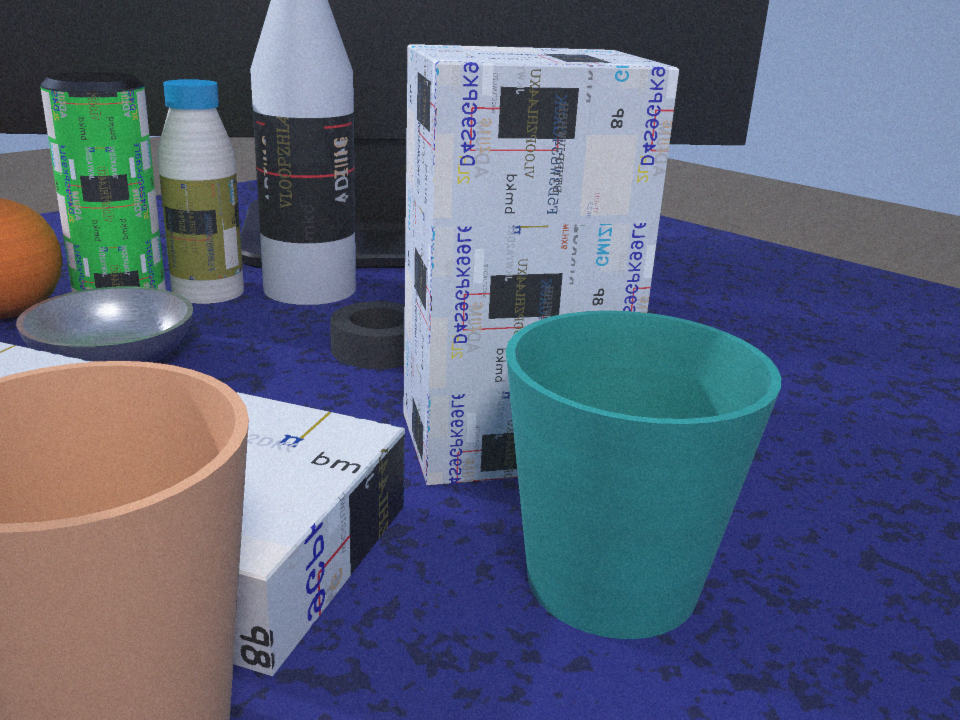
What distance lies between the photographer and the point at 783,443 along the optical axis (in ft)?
1.378

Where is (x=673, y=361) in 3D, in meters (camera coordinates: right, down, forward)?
(0.070, 0.001, 0.321)

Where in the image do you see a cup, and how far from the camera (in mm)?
[628,477], 256 mm

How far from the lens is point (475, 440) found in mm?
367

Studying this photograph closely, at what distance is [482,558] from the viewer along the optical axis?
0.328 meters

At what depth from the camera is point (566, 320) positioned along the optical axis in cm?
31.6

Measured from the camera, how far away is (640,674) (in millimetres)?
278

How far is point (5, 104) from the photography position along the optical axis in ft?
2.031

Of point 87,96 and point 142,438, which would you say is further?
point 87,96

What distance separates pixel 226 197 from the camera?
1.754ft

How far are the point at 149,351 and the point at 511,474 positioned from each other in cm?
19.5

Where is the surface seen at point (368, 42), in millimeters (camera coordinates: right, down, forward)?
(-81, -230, 640)

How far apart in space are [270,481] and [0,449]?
94 mm

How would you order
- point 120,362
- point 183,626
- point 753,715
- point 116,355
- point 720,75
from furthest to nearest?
point 720,75
point 116,355
point 753,715
point 120,362
point 183,626

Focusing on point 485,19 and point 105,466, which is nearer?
point 105,466

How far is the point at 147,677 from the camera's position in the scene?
19.5cm

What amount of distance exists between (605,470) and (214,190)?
358 mm

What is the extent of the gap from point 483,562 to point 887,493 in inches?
7.28

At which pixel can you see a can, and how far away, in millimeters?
(104, 179), 488 millimeters
